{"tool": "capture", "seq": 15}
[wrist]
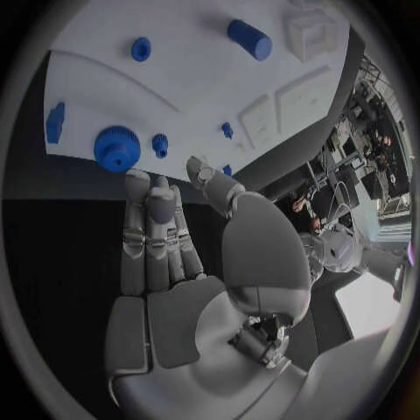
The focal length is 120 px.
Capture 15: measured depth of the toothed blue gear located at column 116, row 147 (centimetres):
10.3
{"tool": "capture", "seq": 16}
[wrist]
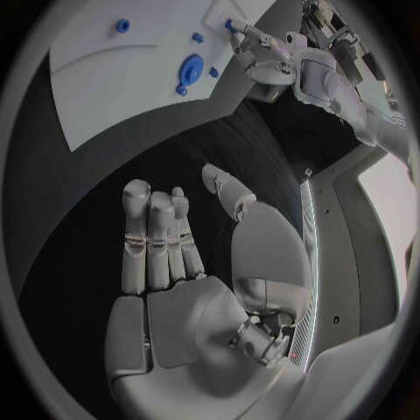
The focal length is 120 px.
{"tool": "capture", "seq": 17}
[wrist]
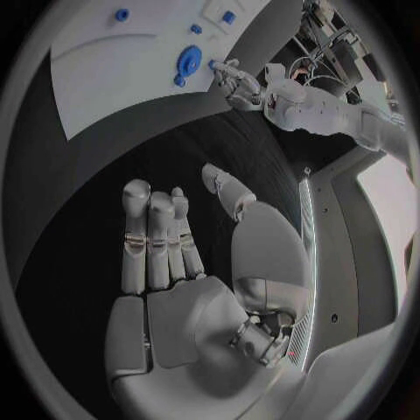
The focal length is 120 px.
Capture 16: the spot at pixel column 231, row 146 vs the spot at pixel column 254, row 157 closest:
spot at pixel column 231, row 146
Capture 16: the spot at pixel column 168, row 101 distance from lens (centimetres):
21.1
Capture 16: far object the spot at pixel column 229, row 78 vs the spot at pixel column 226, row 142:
spot at pixel column 226, row 142
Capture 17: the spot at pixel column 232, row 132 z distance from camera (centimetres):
117.0
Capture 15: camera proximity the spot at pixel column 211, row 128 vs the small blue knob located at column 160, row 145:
small blue knob located at column 160, row 145
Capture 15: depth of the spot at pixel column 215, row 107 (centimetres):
12.8
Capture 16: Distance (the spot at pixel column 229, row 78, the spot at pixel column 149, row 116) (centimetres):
30.9
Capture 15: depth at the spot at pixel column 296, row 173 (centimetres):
100.1
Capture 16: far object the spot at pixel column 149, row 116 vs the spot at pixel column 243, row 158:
spot at pixel column 243, row 158
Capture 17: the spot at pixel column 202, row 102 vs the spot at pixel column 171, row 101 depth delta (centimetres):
11.7
